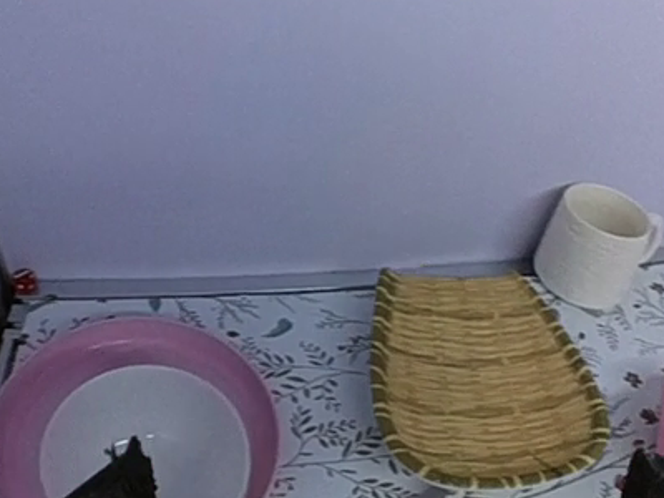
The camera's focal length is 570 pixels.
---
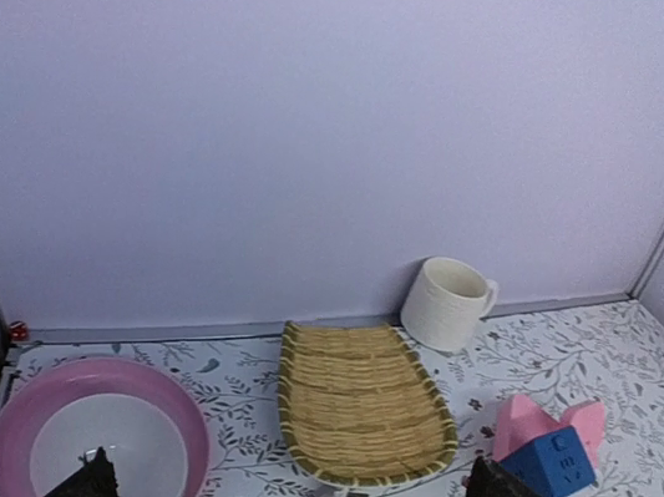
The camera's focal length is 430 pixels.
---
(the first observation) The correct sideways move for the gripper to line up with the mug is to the right.
